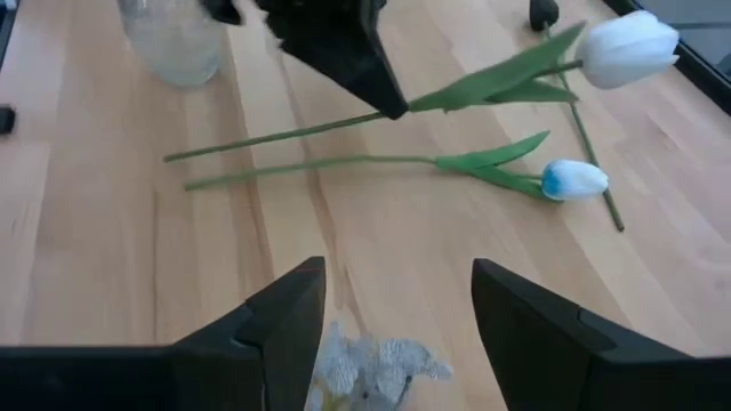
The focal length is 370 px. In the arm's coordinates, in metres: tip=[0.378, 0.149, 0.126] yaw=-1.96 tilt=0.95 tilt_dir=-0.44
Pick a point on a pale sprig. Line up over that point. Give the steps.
Pale sprig: pixel (371, 364)
Spot straight below the gripper: (372, 347)
Error right in the image: about -0.001 m
Error up in the image: about -0.009 m
Image right, in the arm's axes = (cos(yaw), sin(yaw)) = (cos(-1.96), sin(-1.96)) = (-0.379, -0.925)
Image up, in the arm's axes = (-sin(yaw), cos(yaw)) = (0.925, -0.379)
Move = error right * image right + error up * image up = -0.001 * (-0.379, -0.925) + (-0.009) * (0.925, -0.379) = (-0.008, 0.004) m
Target = tip + move = (0.378, 0.149) + (-0.008, 0.004) = (0.370, 0.153) m
Distance to move = sqrt((-0.008)^2 + 0.004^2) = 0.009 m
Lined up before moving (within 0.02 m)? 0.009 < 0.02, so yes
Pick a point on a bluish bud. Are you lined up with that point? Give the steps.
Bluish bud: pixel (571, 180)
Spot straight below the gripper: (372, 347)
Error right in the image: about 0.159 m
Error up in the image: about 0.132 m
Image right, in the arm's axes = (cos(yaw), sin(yaw)) = (cos(-1.96), sin(-1.96)) = (-0.379, -0.925)
Image up, in the arm's axes = (-sin(yaw), cos(yaw)) = (0.925, -0.379)
Move = error right * image right + error up * image up = 0.159 * (-0.379, -0.925) + 0.132 * (0.925, -0.379) = (0.062, -0.197) m
Target = tip + move = (0.378, 0.149) + (0.062, -0.197) = (0.440, -0.048) m
Distance to move = sqrt(0.062^2 + (-0.197)^2) = 0.207 m
Lined up (within 0.02 m)? 0.207 >= 0.02, so no
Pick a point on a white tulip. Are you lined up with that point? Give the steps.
White tulip: pixel (623, 50)
Spot straight below the gripper: (372, 347)
Error right in the image: about 0.150 m
Error up in the image: about 0.162 m
Image right, in the arm's axes = (cos(yaw), sin(yaw)) = (cos(-1.96), sin(-1.96)) = (-0.379, -0.925)
Image up, in the arm's axes = (-sin(yaw), cos(yaw)) = (0.925, -0.379)
Move = error right * image right + error up * image up = 0.150 * (-0.379, -0.925) + 0.162 * (0.925, -0.379) = (0.093, -0.200) m
Target = tip + move = (0.378, 0.149) + (0.093, -0.200) = (0.471, -0.051) m
Distance to move = sqrt(0.093^2 + (-0.200)^2) = 0.221 m
Lined up (within 0.02 m)? 0.221 >= 0.02, so no
